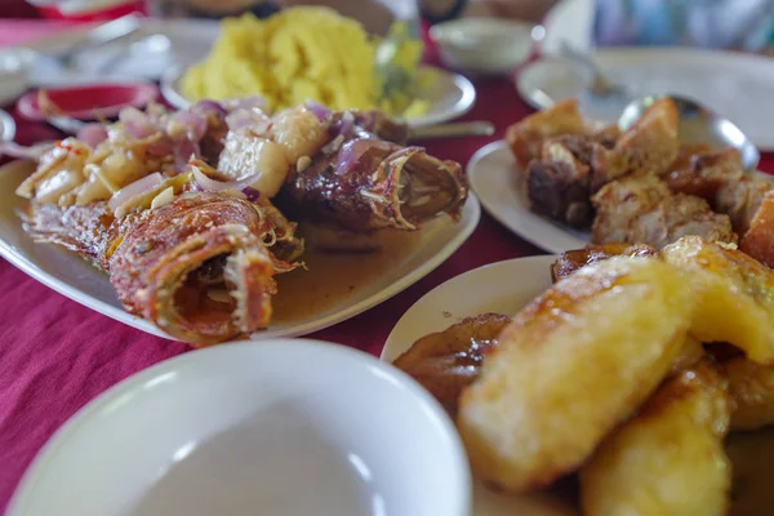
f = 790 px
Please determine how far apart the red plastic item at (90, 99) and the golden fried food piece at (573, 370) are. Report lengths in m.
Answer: about 0.433 m
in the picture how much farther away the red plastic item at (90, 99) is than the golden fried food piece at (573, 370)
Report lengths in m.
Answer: about 0.291 m
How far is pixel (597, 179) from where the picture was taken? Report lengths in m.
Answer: about 0.440 m
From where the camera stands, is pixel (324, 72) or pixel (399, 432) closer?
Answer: pixel (399, 432)
